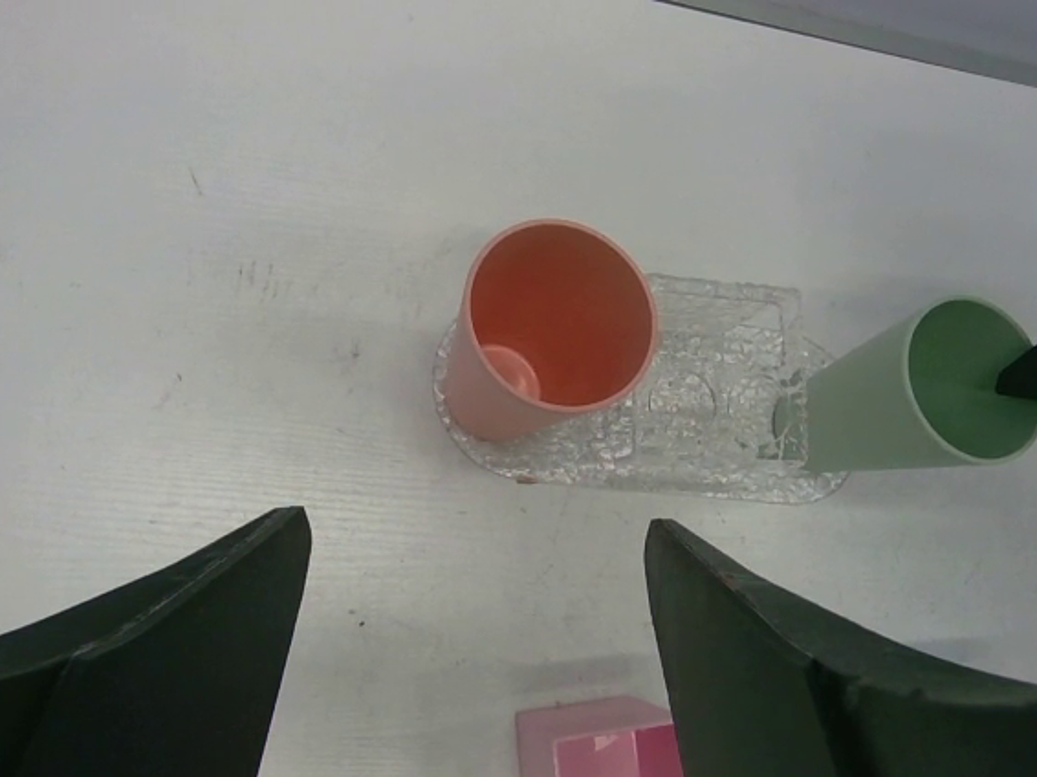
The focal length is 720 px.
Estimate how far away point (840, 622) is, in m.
0.09
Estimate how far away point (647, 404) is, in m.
0.46
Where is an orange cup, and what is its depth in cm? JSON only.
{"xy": [557, 325], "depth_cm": 38.9}
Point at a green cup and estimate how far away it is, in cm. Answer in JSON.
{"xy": [907, 402], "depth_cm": 34.8}
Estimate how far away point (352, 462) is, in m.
0.41
